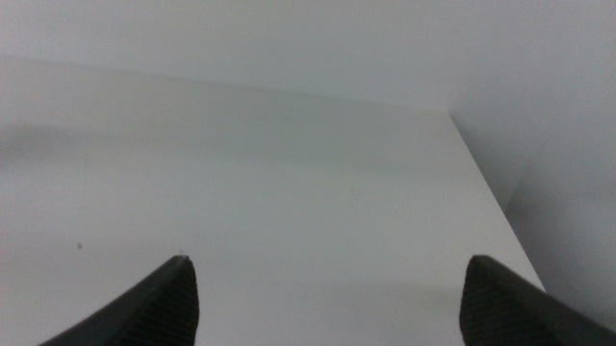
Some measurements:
How much distance separates the camera from point (264, 319)? 11.6 inches
By what amount is point (443, 61) deeper than point (59, 130)? 5.1 inches
Tell me the distance between the camera and point (252, 125). 21.3 inches
